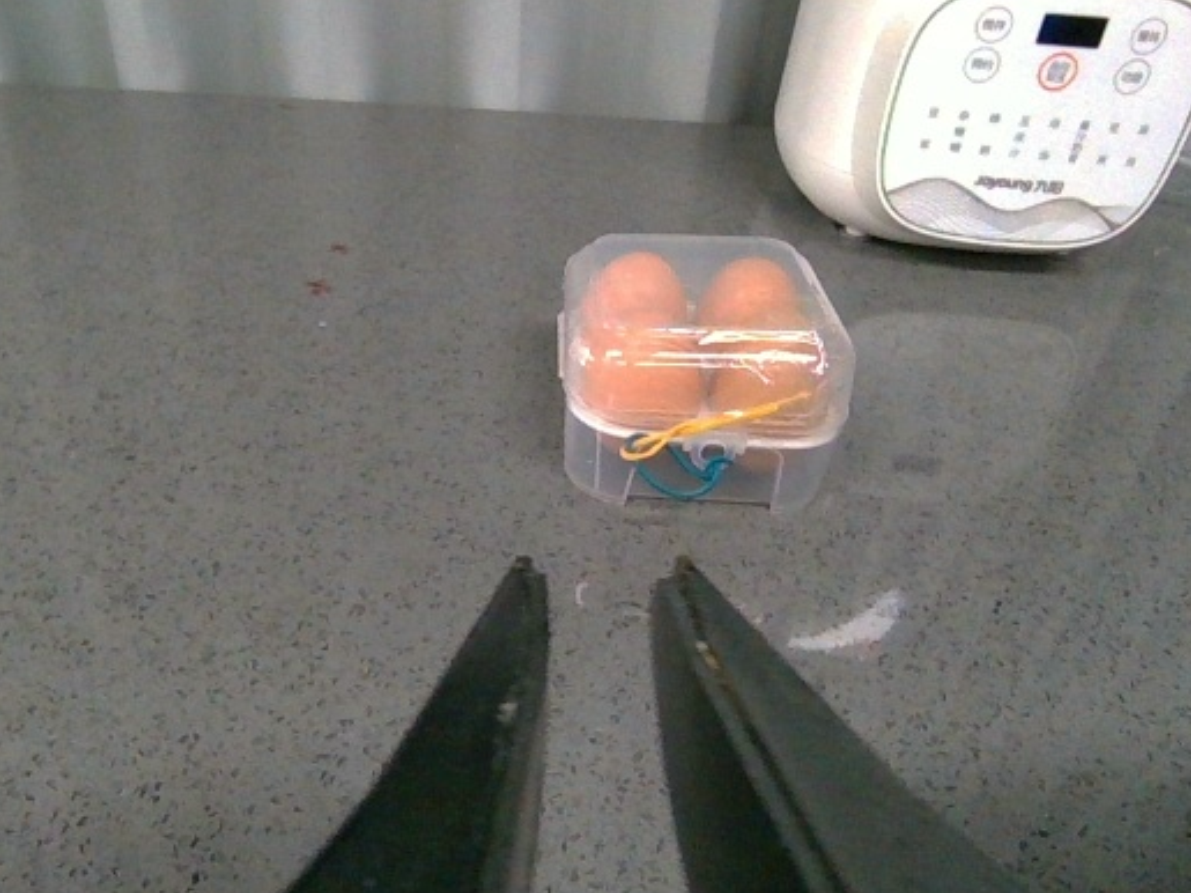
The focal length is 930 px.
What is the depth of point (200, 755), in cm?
23.9
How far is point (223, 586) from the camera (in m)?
0.290
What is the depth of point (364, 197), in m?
0.577
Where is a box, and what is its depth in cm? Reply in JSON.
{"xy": [704, 345], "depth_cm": 31.3}
